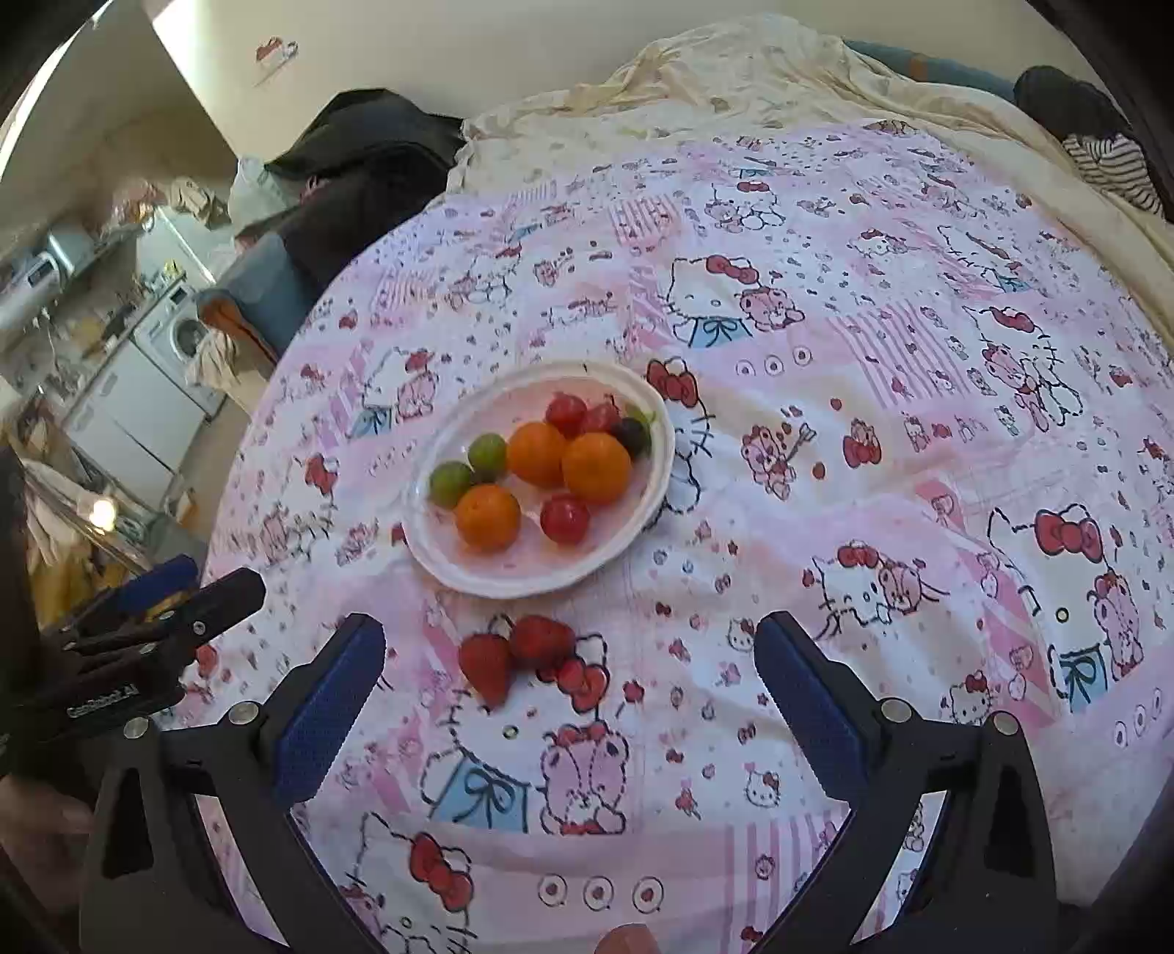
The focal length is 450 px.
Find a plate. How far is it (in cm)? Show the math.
Location: (536, 564)
Edges: (411, 551), (665, 407)
Size in the image = sqrt((665 - 411)^2 + (551 - 407)^2) = 292 px
Real size: about 19.7 cm
Depth = focal length * real size / size in the image = 450 * 19.7 / 292 = 30.4 cm
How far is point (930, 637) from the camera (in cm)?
15.7
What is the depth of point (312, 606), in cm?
30.2
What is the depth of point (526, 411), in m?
0.367
